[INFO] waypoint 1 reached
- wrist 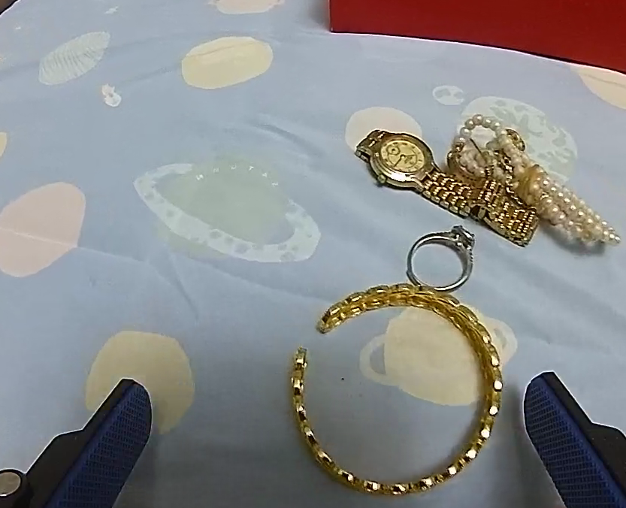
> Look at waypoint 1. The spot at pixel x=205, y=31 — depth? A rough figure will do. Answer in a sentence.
Looking through the camera, the spot at pixel x=205, y=31 is about 0.23m away.
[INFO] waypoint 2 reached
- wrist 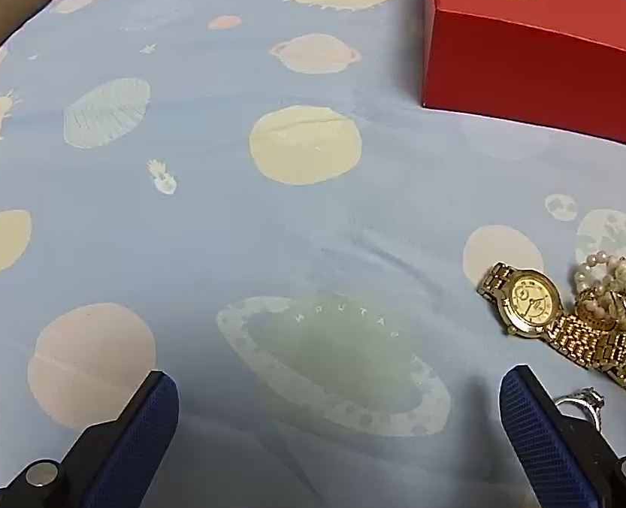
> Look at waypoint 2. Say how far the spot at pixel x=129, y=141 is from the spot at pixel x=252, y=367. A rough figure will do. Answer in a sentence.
The real-world distance between the spot at pixel x=129, y=141 and the spot at pixel x=252, y=367 is approximately 0.12m.
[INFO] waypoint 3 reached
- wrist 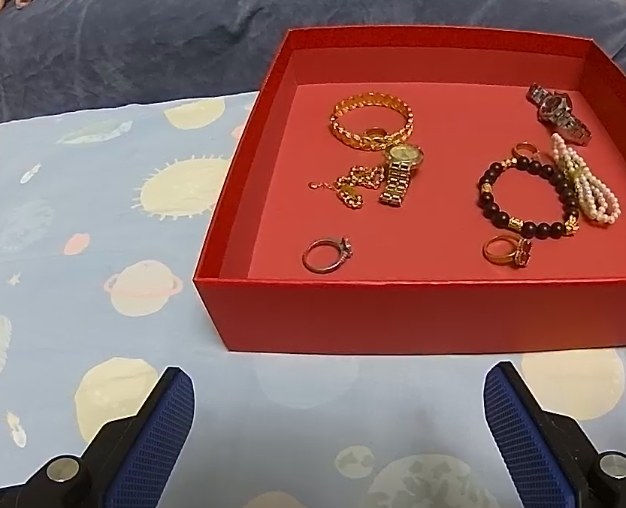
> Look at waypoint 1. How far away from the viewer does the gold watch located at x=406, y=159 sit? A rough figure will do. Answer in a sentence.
The gold watch located at x=406, y=159 is at a depth of 0.16m.
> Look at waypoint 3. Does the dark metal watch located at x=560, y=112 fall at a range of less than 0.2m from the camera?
No.
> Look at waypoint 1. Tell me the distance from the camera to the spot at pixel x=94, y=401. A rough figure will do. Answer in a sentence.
The estimated depth of the spot at pixel x=94, y=401 from the camera is 0.12m.
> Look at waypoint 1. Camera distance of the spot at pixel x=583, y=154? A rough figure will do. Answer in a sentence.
Relative to the camera, the spot at pixel x=583, y=154 sits at a depth of 0.17m.
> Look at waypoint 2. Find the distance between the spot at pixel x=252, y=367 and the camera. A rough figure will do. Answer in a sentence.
In camera coordinates, the spot at pixel x=252, y=367 has a depth of 0.13m.
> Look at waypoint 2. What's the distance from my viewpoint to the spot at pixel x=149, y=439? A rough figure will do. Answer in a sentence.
From the lens, the spot at pixel x=149, y=439 is about 0.10m away.
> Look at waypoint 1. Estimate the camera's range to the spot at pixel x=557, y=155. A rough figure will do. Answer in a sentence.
Looking through the camera, the spot at pixel x=557, y=155 is about 0.17m away.
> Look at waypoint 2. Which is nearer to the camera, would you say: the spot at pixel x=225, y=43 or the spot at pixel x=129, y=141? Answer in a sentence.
Between the spot at pixel x=225, y=43 and the spot at pixel x=129, y=141, the lens is nearest to the spot at pixel x=129, y=141.
